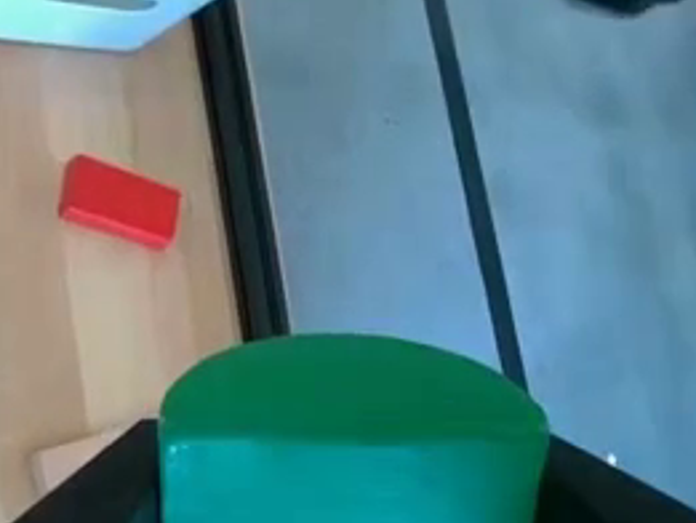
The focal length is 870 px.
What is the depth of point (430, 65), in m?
1.87
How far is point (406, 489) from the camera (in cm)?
8.9
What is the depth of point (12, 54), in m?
0.44
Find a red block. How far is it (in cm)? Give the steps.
Position in the image: (118, 204)
Endpoints: (64, 183), (178, 221)
Apparent size = sqrt((178 - 64)^2 + (221 - 183)^2) = 120 px
Physical size ≈ 6.3 cm
Distance = focal length * physical size / apparent size = 870 * 6.3 / 120 = 45.7 cm
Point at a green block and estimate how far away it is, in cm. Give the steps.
Position in the image: (350, 444)
Endpoints: (164, 493), (534, 493)
Apparent size = 534 - 164 = 370 px
Physical size ≈ 3.8 cm
Distance = focal length * physical size / apparent size = 870 * 3.8 / 370 = 8.9 cm
